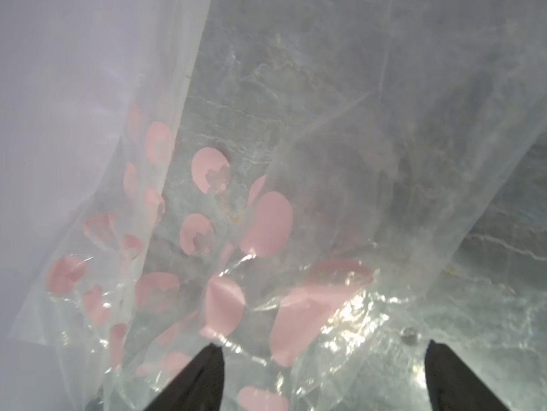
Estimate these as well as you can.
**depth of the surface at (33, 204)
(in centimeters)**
21.1 centimeters

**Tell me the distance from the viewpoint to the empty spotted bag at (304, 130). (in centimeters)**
14.3 centimeters

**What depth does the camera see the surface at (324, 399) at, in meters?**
0.158 meters

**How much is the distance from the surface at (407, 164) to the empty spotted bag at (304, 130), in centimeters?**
5.4 centimeters

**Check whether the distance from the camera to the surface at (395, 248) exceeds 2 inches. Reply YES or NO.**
YES

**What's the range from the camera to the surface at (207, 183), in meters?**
0.178 meters

